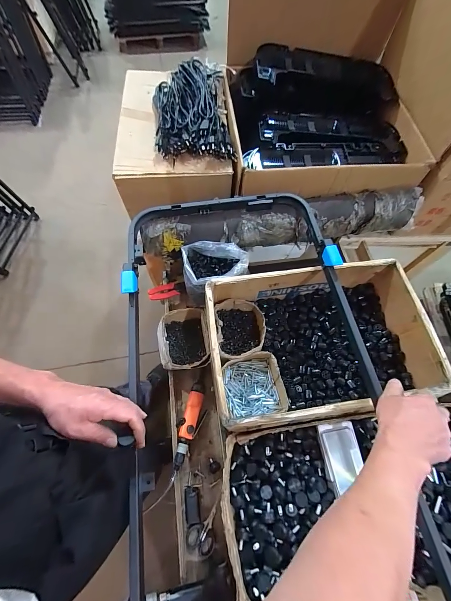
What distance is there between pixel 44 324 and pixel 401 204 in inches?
70.17

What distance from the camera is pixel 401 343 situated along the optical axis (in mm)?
721

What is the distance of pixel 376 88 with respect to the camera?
0.879 m

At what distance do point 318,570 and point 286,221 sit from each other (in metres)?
0.692

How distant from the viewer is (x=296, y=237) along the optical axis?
77.4cm

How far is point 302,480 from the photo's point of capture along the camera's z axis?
57.7cm

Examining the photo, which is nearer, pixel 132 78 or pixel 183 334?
pixel 183 334

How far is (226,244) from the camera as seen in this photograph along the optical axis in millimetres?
736

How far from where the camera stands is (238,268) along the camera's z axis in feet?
2.361

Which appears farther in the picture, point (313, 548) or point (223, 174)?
point (223, 174)

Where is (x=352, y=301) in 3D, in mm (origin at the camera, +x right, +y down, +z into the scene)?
(387, 3, 803)

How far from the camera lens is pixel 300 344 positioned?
2.492ft

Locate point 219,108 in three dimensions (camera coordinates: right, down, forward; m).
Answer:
(-0.019, -0.633, 0.866)

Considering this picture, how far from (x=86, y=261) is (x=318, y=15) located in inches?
66.70

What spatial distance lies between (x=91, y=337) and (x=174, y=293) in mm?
976

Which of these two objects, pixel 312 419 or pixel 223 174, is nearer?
pixel 312 419

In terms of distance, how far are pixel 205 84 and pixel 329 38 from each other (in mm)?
676

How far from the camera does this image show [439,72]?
790mm

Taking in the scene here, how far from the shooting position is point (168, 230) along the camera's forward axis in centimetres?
73.1

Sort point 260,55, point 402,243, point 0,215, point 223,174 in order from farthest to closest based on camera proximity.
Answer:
point 0,215 → point 402,243 → point 260,55 → point 223,174

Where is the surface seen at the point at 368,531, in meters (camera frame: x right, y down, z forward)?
(0.138, 0.223, 0.253)

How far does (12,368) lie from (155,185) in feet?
1.881

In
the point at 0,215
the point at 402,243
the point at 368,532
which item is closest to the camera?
the point at 368,532
